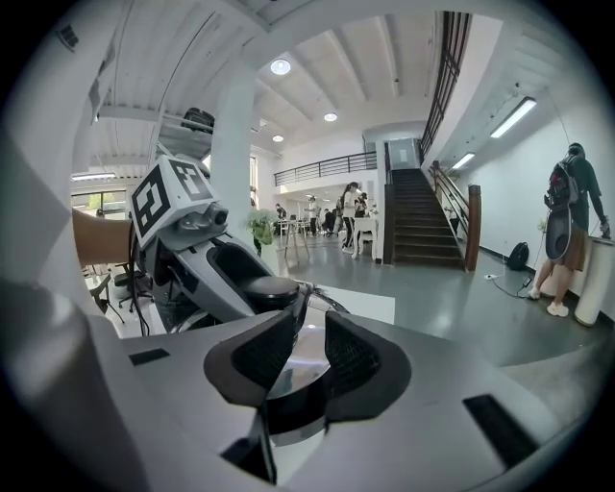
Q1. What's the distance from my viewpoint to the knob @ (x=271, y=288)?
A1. 142 millimetres

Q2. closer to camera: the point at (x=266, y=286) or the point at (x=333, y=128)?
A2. the point at (x=266, y=286)

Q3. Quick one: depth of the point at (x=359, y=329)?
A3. 73 millimetres

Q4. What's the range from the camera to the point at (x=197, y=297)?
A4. 105 millimetres

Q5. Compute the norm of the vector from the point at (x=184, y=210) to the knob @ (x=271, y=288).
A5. 113 millimetres

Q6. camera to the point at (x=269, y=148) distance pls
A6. 6738 millimetres

